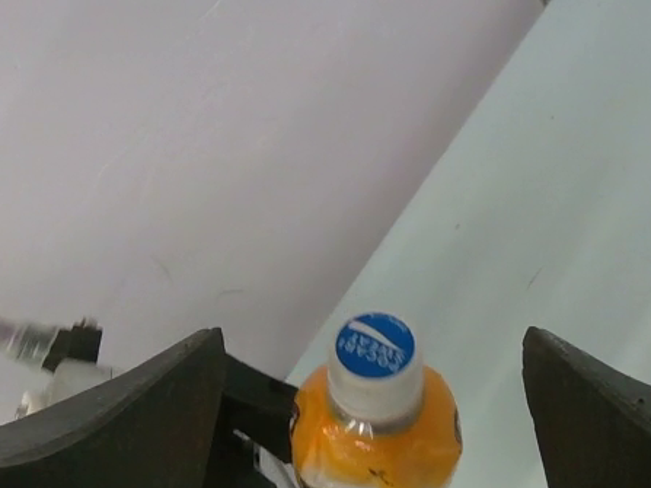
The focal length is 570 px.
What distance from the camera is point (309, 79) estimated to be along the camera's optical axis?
28.12 inches

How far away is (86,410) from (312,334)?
0.771 m

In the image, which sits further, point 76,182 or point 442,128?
point 442,128

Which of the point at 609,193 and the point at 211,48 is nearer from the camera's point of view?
the point at 609,193

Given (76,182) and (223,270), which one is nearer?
(76,182)

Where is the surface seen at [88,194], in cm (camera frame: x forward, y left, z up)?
(65.4, 26.0, 5.4)

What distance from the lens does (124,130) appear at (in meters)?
0.647

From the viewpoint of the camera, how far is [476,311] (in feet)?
1.989

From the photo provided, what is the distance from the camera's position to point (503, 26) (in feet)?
2.644

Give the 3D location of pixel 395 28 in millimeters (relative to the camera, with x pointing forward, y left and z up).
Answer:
(738, -90, 275)

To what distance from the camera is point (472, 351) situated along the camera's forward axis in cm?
58.4

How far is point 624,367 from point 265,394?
35.4 cm

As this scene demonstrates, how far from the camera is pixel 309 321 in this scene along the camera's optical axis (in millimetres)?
846

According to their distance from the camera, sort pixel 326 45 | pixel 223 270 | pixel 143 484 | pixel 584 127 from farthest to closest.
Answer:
pixel 223 270
pixel 326 45
pixel 584 127
pixel 143 484

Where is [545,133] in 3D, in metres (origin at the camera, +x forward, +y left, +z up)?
(0.654, -0.258, 0.130)

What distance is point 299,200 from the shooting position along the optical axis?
2.517 ft

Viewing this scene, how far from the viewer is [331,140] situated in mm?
756

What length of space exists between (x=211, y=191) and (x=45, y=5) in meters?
0.248

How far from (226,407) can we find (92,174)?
0.479 metres

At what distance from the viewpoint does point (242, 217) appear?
2.435ft

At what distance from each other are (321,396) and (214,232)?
21.77 inches

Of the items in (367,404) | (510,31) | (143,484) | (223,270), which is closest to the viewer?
(143,484)

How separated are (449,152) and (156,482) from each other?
0.708 m
